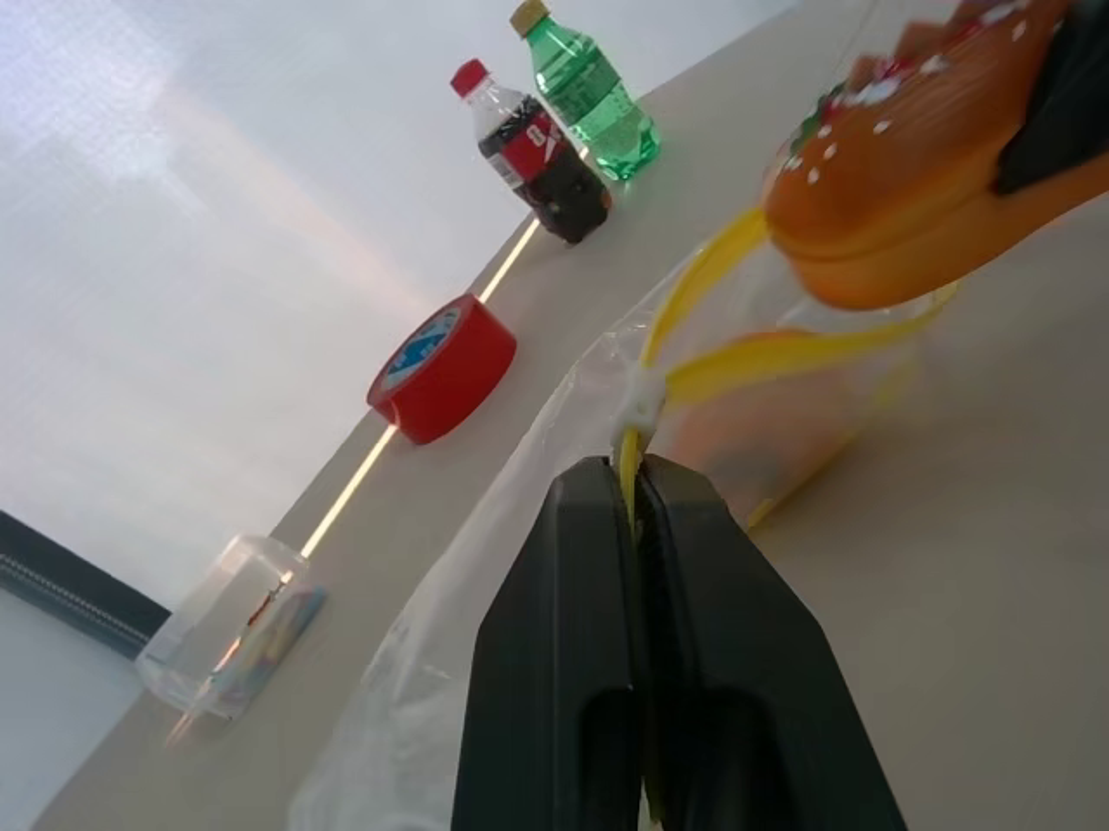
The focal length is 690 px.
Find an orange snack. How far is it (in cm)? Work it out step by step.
Pixel: (884, 208)
Endpoints: (887, 64), (1000, 253)
Size in the image = √((1000 − 887)² + (253 − 64)²) = 220 px
Actual size ≈ 4.8 cm
Distance from the camera = focal length × actual size ÷ size in the image = 690 × 4.8 ÷ 220 = 15.1 cm
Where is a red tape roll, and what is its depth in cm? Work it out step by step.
Pixel: (444, 371)
Endpoints: (392, 422), (495, 319)
Size in the image = √((495 − 392)² + (422 − 319)²) = 146 px
Actual size ≈ 10.3 cm
Distance from the camera = focal length × actual size ÷ size in the image = 690 × 10.3 ÷ 146 = 48.7 cm
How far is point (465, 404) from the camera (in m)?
0.475
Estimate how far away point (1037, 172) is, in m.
0.138
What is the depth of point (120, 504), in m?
0.742
